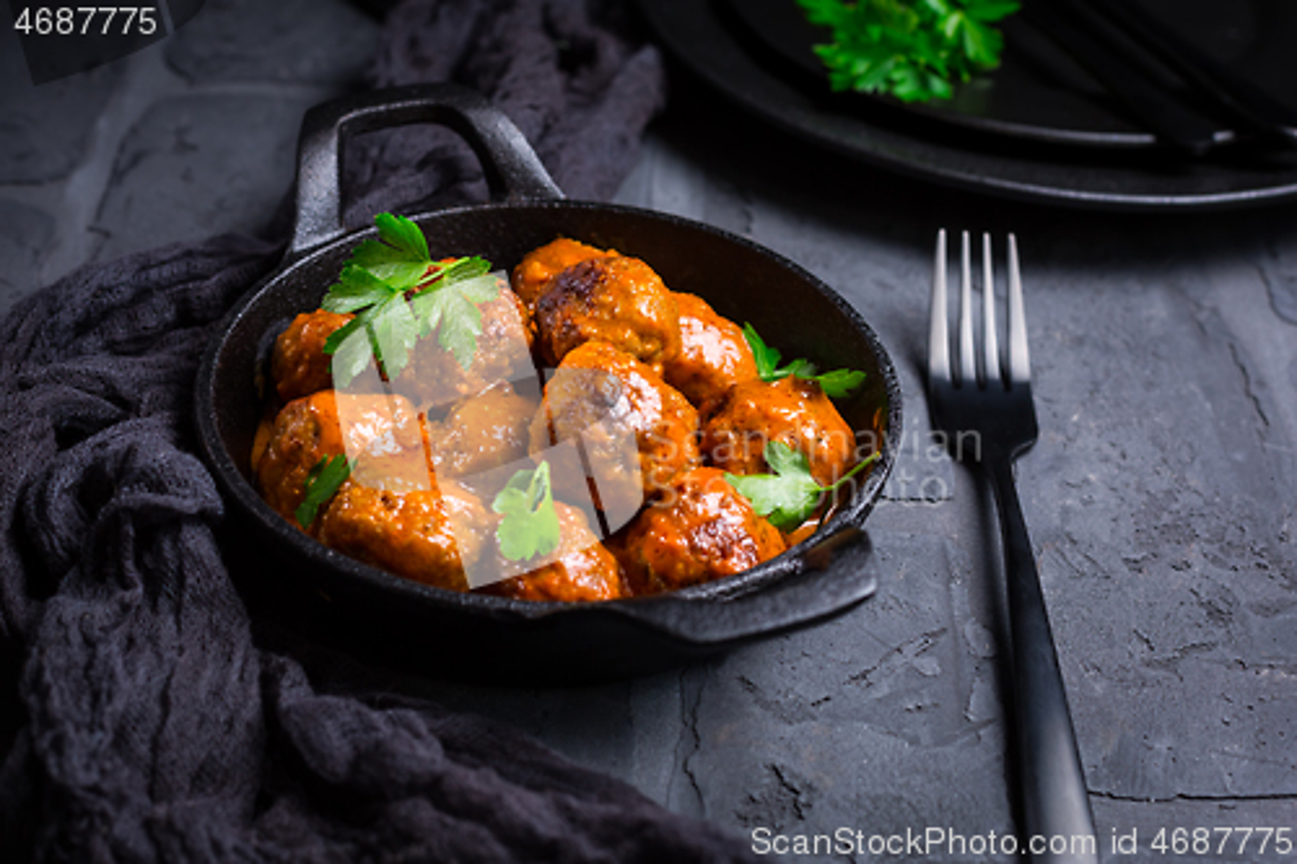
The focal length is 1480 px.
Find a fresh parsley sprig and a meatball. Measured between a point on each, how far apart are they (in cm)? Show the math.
Fresh parsley sprig: pixel (403, 302), depth ~ 39.2 cm
Meatball: pixel (693, 535), depth ~ 36.1 cm
Gap in the image plane ~ 9.7 cm
Depth gap = 39.2 - 36.1 = 3.1 cm
Straight-line distance = sqrt(gap in the image plane**2 + depth gap**2) = sqrt(9.7**2 + 3.1**2) = 10.2 cm
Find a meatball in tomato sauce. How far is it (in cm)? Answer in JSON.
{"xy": [618, 419], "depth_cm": 37.0}
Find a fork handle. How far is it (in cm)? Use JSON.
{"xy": [1038, 699], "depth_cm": 37.1}
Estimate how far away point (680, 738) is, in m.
0.382
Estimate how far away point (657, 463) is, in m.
0.374
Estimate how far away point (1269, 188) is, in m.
0.523
